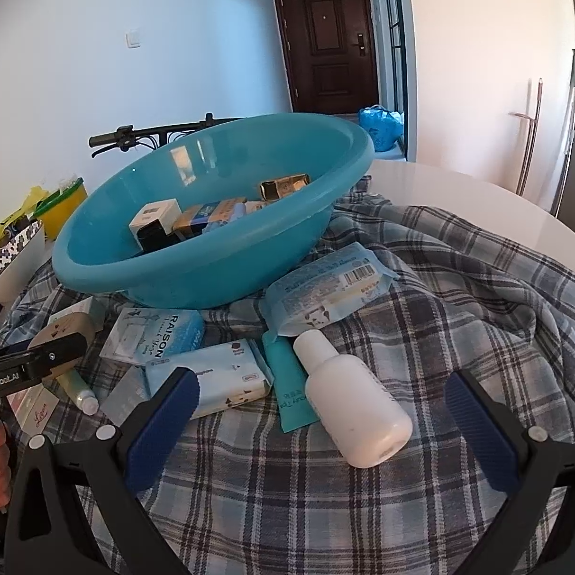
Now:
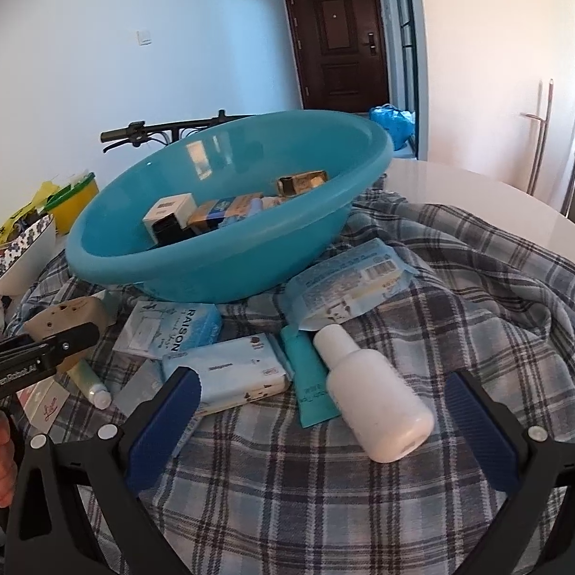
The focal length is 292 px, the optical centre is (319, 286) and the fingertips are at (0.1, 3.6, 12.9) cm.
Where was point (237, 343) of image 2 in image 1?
[219, 349]
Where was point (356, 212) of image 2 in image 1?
[339, 215]
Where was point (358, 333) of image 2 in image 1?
[337, 338]
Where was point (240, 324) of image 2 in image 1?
[222, 330]
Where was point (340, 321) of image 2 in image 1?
[319, 326]
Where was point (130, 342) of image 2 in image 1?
[116, 348]
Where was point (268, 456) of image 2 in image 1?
[250, 461]
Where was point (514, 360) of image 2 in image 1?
[497, 364]
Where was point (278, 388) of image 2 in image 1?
[259, 394]
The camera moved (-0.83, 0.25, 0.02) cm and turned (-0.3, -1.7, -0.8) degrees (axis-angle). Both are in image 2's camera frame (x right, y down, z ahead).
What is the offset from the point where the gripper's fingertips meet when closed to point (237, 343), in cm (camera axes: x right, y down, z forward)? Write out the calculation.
Same point in image 1: (219, 349)
Lens distortion: too large to triangulate
Depth ≈ 19.0 cm
Right of the camera ≈ -5.6 cm
Down from the camera ≈ 3.9 cm
From the fingertips = (right, down, depth) - fingertips = (-5.6, 3.9, 19.0) - (0.1, 3.6, 12.9) = (-5.7, 0.3, 6.1) cm
Would closing now pinch that exact spot? no
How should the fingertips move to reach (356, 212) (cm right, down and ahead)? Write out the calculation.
Same point in image 1: (339, 215)
Lens distortion: small
Without the rotation = (339, 215) rotated by (0.3, 1.7, 0.8) degrees = (349, 214)
Shift in x = 349 - 356 = -7 px, too small to triangulate
Depth ≈ 30.6 cm
Right of the camera ≈ 4.0 cm
Down from the camera ≈ -8.0 cm
From the fingertips = (right, down, depth) - fingertips = (4.0, -8.0, 30.6) - (0.1, 3.6, 12.9) = (3.9, -11.6, 17.7) cm
Would closing now pinch that exact spot? no
